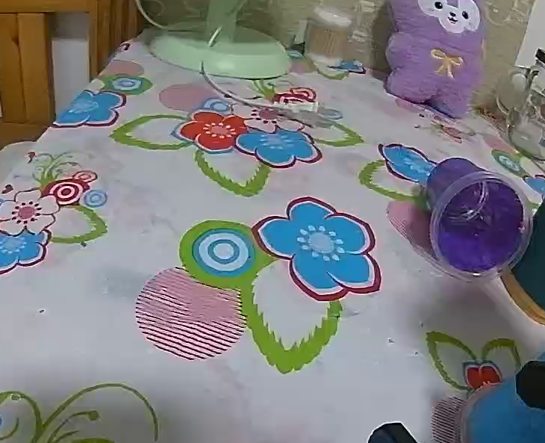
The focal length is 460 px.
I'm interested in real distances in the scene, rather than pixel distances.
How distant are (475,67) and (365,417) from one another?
51.6 cm

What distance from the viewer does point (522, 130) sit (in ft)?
1.831

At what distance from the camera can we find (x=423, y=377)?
0.767ft

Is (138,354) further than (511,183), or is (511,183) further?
(511,183)

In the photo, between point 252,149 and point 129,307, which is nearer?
point 129,307

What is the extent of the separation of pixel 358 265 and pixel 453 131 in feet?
1.103

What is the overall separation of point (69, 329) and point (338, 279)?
0.158 m

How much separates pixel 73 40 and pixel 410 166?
51.4cm

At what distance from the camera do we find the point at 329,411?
8.02 inches

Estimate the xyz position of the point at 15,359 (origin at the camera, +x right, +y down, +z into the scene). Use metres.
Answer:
(-0.117, 0.062, 0.180)

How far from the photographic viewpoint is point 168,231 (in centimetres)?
27.5

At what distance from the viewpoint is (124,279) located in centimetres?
23.6

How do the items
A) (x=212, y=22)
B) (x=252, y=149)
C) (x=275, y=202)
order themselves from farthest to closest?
1. (x=212, y=22)
2. (x=252, y=149)
3. (x=275, y=202)

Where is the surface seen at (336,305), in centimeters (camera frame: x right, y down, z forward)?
(3.7, 4.7, 25.9)

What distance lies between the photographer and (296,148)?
394mm

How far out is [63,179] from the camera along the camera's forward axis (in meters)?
0.291

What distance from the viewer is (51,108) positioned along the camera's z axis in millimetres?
663

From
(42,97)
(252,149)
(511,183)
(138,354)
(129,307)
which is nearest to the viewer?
(138,354)

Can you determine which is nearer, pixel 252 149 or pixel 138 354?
pixel 138 354

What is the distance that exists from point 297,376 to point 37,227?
0.574 ft

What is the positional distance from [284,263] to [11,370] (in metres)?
0.165

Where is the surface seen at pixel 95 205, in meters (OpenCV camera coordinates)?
(-0.111, -0.012, 0.278)

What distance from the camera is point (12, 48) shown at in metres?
0.590
